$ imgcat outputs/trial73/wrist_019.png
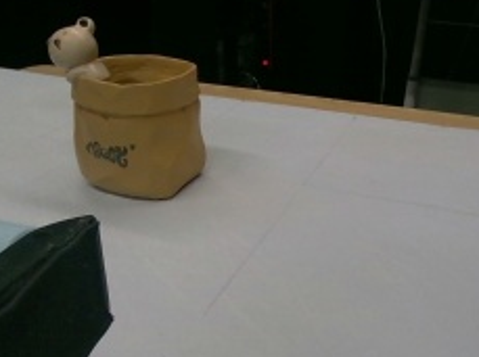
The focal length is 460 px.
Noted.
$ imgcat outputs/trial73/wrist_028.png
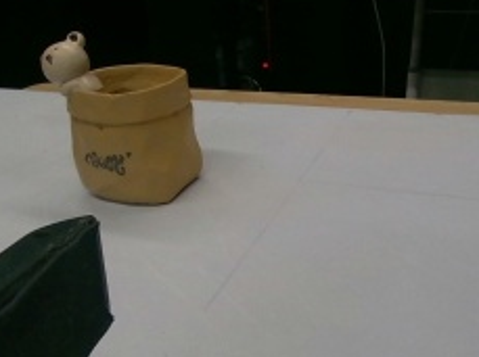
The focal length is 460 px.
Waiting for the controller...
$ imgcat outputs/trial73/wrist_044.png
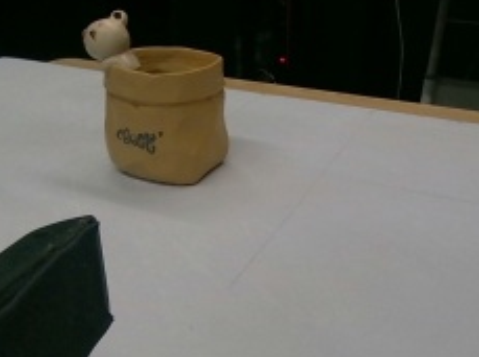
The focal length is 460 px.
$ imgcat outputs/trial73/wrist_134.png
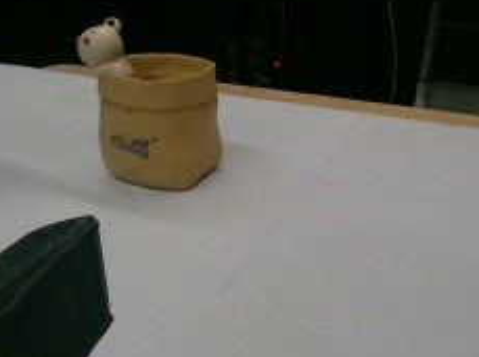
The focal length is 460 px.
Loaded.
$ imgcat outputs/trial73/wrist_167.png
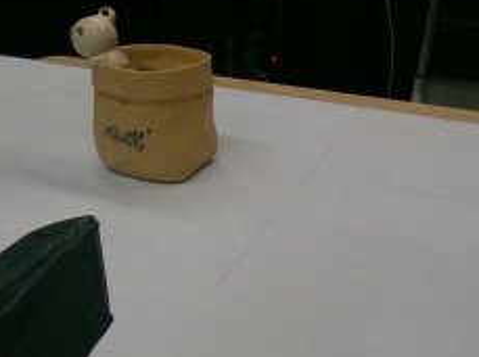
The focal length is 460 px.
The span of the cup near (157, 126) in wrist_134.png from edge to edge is 78 mm.
